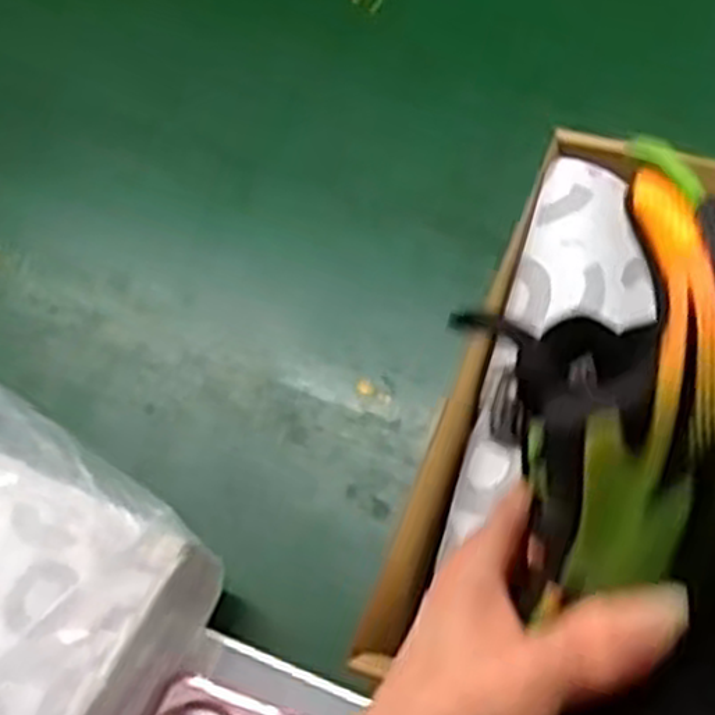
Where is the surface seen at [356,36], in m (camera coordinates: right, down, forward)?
(0.000, -0.247, 0.790)

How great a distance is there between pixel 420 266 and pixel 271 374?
120 millimetres

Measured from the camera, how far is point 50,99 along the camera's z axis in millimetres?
841

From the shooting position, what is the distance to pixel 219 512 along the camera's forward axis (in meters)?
0.634

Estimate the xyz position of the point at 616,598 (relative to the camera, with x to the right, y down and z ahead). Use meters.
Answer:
(0.075, 0.069, 0.299)

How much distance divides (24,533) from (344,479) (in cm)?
16.6

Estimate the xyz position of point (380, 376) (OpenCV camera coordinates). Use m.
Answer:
(0.016, 0.010, 0.658)

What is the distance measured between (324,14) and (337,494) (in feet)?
1.291

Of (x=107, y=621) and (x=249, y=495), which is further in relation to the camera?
(x=249, y=495)

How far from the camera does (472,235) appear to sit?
0.696 meters

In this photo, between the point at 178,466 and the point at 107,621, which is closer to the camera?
the point at 107,621

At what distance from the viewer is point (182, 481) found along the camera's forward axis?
0.645 meters

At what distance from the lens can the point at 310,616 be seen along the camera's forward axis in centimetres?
61.1

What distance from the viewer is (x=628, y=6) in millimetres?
743

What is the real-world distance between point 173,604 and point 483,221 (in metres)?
0.307

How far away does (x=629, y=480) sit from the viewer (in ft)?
0.915

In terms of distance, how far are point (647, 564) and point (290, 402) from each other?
389 millimetres

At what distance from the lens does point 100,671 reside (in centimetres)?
53.5

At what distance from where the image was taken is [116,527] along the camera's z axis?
55.0cm

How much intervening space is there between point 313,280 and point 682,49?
314mm

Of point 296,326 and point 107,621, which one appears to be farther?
point 296,326
